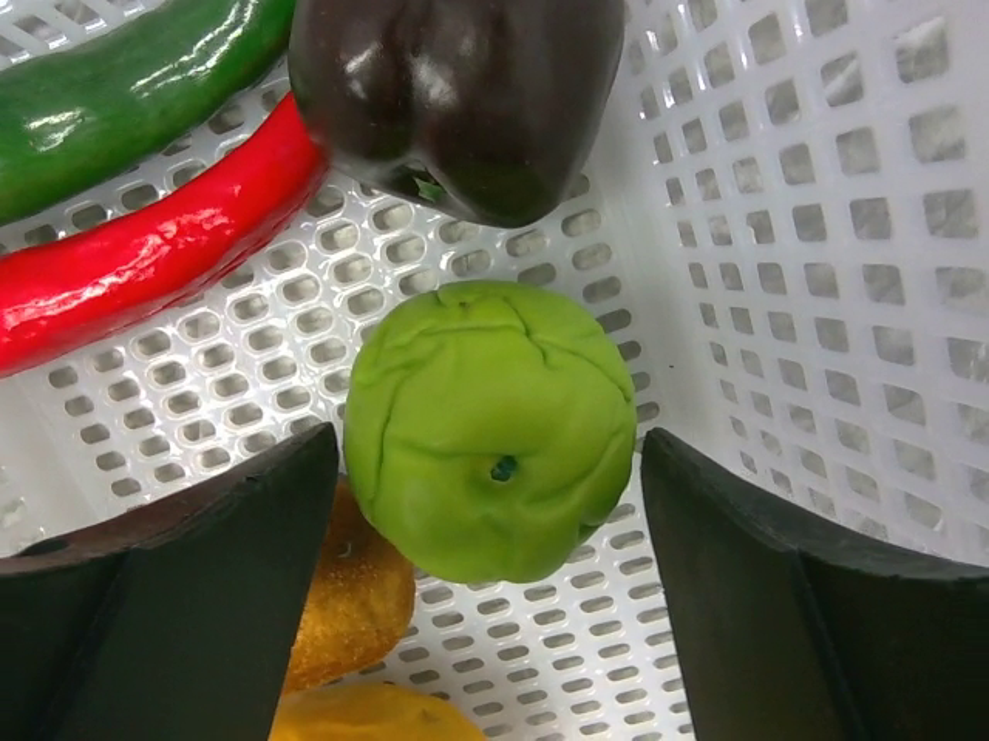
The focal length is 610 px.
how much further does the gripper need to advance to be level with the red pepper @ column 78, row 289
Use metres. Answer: 0.023 metres.
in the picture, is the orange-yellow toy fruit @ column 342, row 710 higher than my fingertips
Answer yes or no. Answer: No.
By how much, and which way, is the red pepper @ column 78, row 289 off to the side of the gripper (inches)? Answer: Left: 3.8 inches.
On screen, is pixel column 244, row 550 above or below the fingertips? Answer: Below.
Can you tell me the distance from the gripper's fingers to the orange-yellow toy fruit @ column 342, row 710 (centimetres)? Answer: 9.4 centimetres.
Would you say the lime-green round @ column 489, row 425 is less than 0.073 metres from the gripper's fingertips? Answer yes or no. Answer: Yes.
